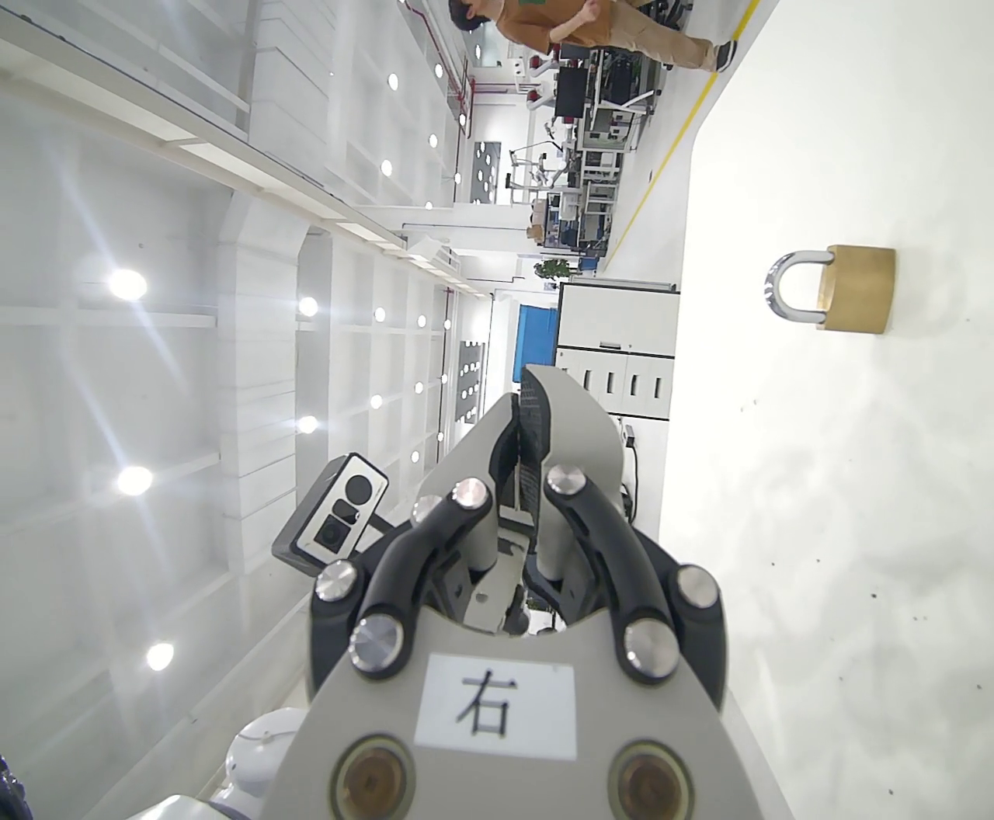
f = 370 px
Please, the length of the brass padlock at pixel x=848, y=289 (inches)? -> 2.5 in.
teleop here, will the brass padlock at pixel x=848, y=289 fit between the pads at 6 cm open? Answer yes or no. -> Yes.
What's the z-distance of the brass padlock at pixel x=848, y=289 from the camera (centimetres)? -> 17.7 cm.
